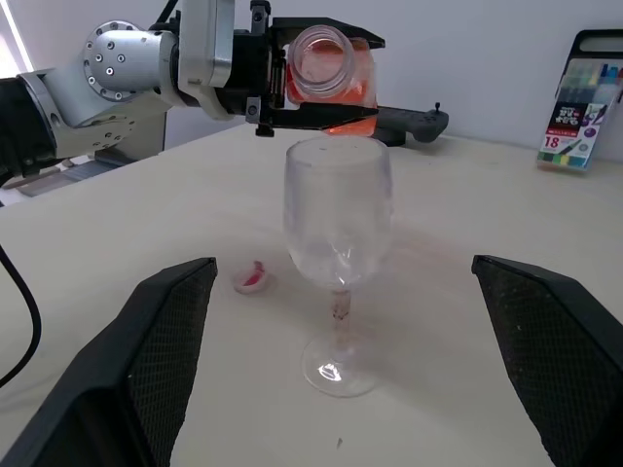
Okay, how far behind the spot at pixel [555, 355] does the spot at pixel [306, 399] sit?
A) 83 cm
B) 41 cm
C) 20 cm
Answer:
C
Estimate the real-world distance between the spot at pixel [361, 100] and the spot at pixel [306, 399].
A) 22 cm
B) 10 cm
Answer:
A
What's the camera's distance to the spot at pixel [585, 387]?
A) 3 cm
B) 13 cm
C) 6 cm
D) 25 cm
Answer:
C
